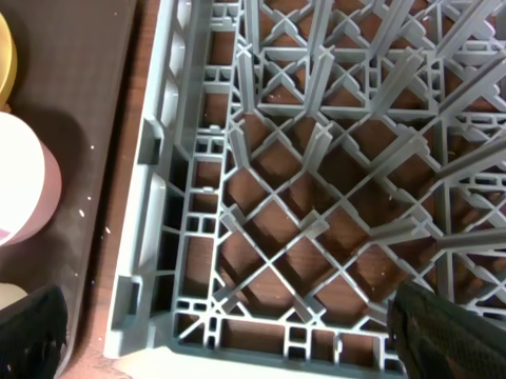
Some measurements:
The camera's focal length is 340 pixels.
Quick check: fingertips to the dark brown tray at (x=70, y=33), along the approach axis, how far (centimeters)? 31.8 cm
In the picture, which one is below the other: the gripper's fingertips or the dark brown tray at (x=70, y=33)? the gripper's fingertips
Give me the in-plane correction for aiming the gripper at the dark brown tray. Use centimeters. 16.2 cm to the left; 7.1 cm up
